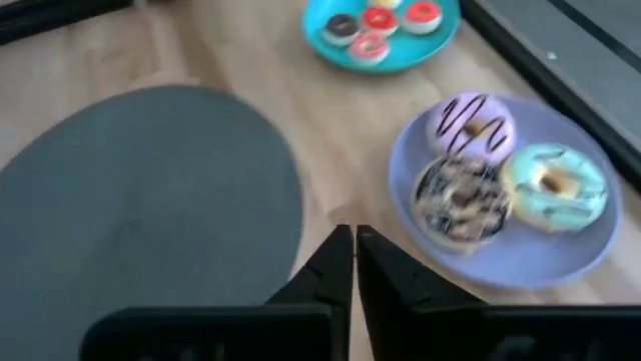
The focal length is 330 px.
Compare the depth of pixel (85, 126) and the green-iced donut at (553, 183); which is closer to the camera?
the green-iced donut at (553, 183)
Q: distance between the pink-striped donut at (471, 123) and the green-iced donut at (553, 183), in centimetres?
9.1 centimetres
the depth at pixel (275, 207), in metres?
0.337 metres
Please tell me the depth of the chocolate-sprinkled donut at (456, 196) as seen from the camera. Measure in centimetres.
28.0 centimetres
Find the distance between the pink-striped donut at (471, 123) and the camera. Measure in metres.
0.324 metres
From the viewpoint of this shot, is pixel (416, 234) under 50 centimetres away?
yep
